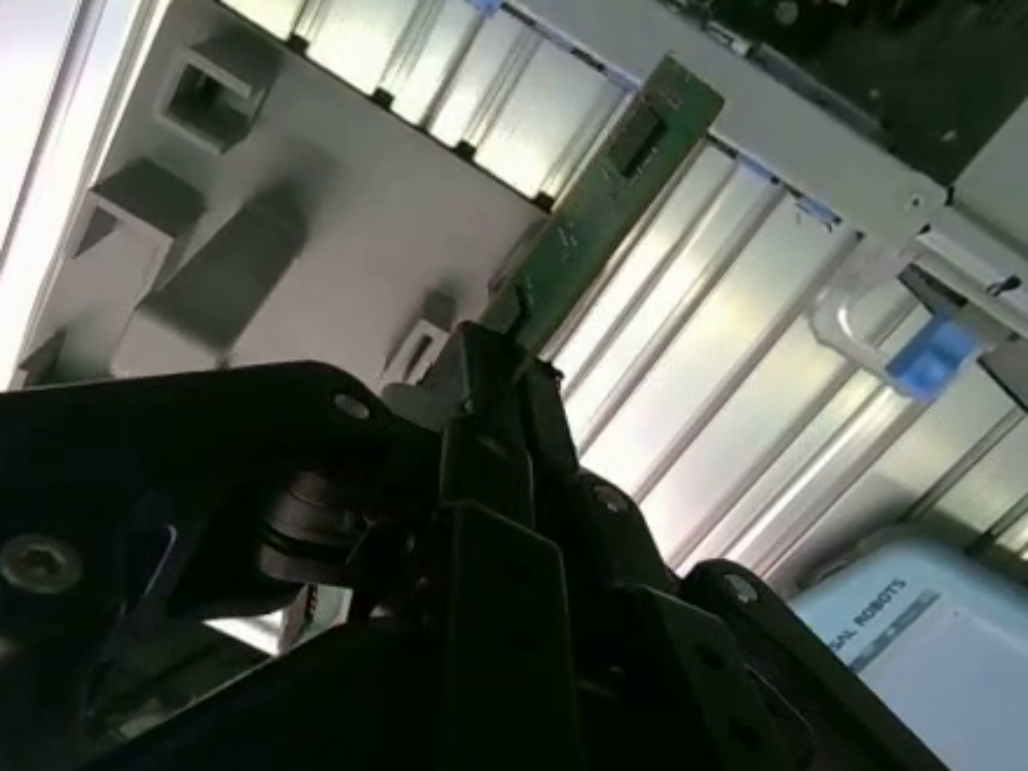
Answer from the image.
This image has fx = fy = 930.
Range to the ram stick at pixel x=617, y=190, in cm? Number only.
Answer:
16.1
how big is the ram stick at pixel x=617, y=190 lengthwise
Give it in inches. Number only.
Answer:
2.2
